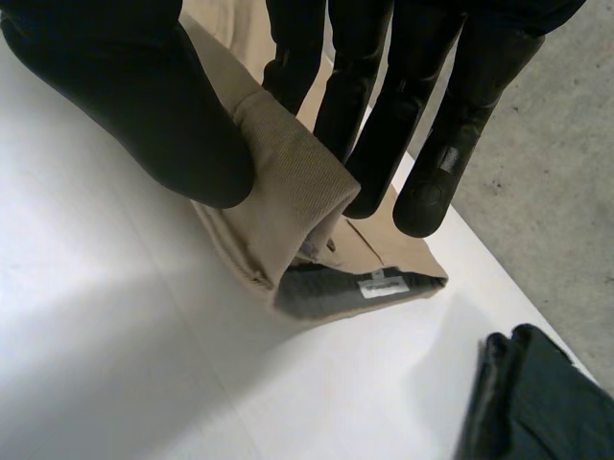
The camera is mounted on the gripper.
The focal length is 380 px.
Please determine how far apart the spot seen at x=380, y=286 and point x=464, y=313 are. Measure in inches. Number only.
5.5
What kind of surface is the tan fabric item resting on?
It is resting on a smooth white surface, like a tabletop.
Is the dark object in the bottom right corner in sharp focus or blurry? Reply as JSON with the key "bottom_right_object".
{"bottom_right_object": "blurry"}
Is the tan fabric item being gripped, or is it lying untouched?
It is being gripped by the black fingers of the hand.
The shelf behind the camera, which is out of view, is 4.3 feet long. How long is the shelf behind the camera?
The shelf behind the camera is 4.3 feet long.
